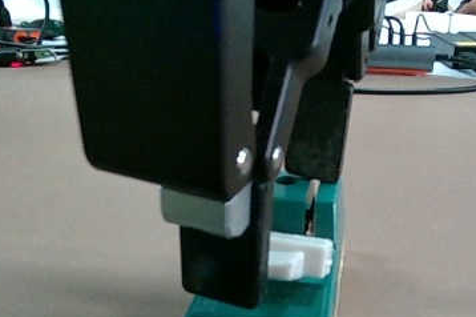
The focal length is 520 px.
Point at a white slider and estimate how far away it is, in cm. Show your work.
Location: (297, 255)
Endpoints: (299, 279), (302, 236)
Size in the image = sqrt((302 - 299)^2 + (279 - 236)^2) = 43 px
Real size ≈ 1.3 cm
Distance from the camera = focal length * real size / size in the image = 520 * 1.3 / 43 = 15.7 cm
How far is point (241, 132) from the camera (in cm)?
10.2
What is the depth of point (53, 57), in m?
0.66
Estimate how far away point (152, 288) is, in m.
0.21
